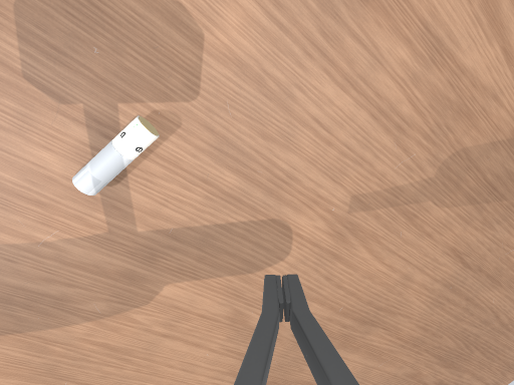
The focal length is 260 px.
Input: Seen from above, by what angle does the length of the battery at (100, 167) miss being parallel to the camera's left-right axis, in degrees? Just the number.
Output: 39
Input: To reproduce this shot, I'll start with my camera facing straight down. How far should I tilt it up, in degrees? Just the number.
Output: 27
